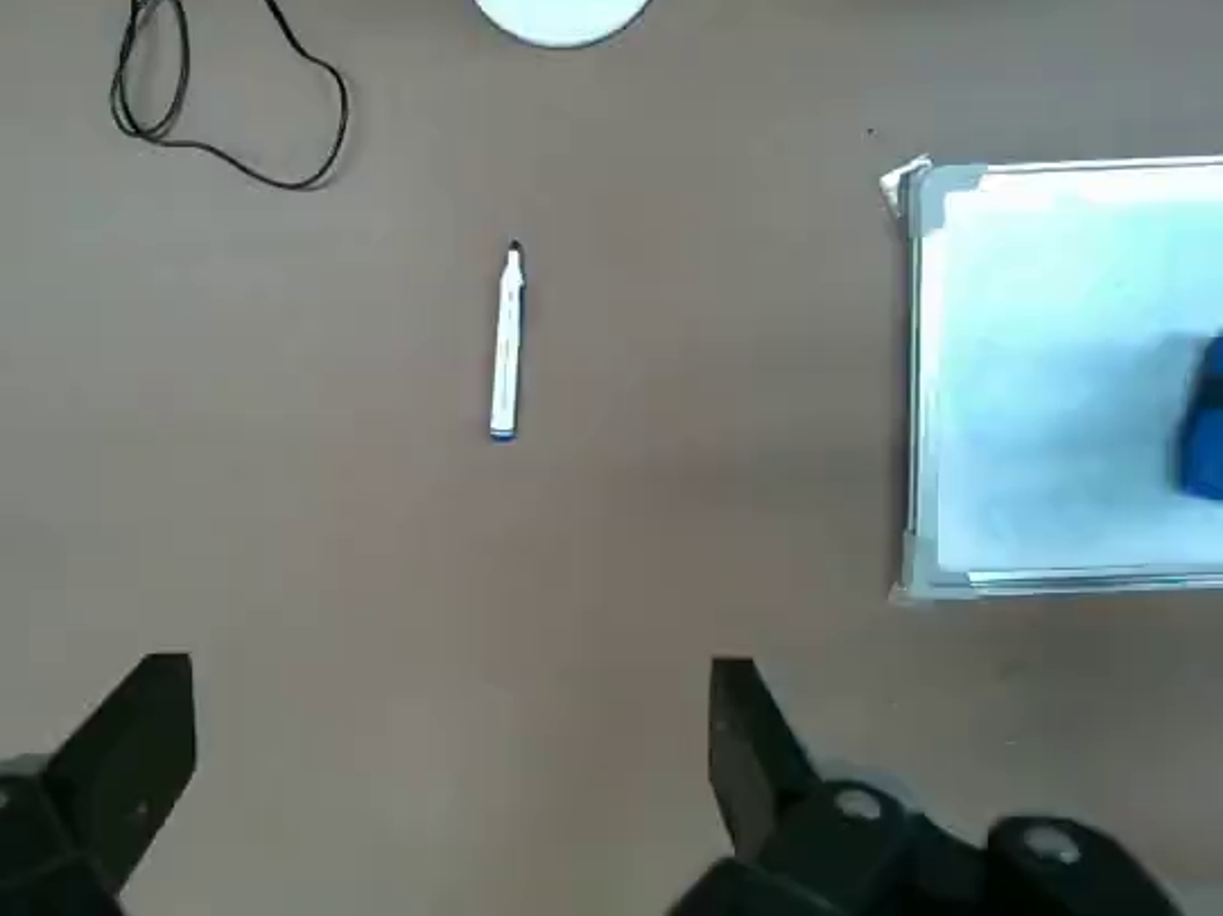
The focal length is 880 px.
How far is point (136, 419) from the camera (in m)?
0.628
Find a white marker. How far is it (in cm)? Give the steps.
Position in the image: (512, 281)
Edge pixels: (502, 440), (513, 243)
Span in pixels = sqrt((513 - 502)**2 + (440 - 243)**2) = 197 px
Physical span ~ 13.5 cm
Depth = focal length * physical span / span in pixels = 880 * 13.5 / 197 = 60.3 cm
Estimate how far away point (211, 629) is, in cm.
64.3
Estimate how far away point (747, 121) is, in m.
0.587
